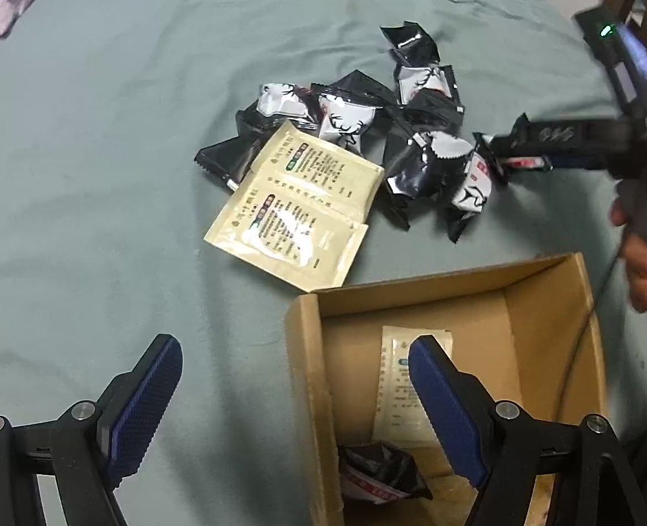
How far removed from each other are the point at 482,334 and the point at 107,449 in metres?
0.237

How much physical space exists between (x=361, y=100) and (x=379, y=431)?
0.787 feet

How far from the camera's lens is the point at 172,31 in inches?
12.10

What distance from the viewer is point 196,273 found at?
0.217 meters

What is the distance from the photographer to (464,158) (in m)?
0.231

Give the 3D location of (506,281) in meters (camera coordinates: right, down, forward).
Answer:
(0.126, 0.014, 0.214)

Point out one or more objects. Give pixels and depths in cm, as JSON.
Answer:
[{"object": "bed", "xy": [131, 114], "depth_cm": 25.7}]

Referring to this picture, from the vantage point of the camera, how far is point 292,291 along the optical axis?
22.2 centimetres

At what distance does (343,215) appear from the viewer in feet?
0.689

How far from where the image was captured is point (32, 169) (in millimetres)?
225

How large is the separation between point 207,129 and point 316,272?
15.7 centimetres

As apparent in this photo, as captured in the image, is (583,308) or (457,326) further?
(457,326)

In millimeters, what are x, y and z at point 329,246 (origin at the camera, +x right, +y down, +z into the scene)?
(4, -10, 205)

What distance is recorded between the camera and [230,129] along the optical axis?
0.260 meters

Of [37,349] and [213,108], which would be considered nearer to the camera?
[37,349]

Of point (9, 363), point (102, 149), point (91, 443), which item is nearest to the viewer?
point (91, 443)

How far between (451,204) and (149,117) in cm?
25.8

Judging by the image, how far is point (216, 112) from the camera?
265 millimetres
